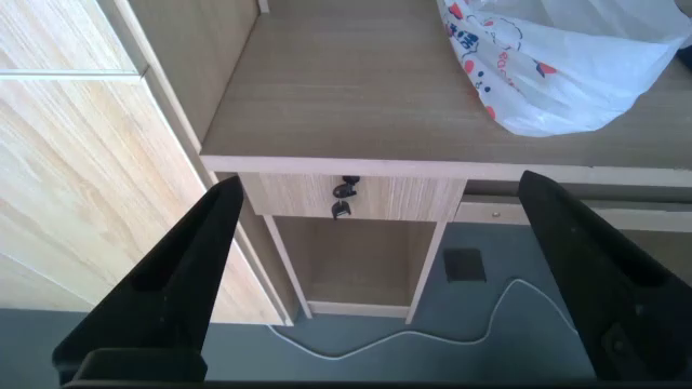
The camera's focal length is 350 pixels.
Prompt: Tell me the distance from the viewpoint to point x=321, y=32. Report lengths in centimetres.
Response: ~55.9 cm

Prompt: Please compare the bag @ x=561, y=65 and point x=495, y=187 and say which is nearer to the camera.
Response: The bag @ x=561, y=65

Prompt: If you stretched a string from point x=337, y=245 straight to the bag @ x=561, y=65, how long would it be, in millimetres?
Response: ~706 mm

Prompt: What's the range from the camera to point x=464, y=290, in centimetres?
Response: ~103.5 cm

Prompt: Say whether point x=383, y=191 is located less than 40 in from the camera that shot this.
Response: Yes

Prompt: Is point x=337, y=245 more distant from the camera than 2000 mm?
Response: No

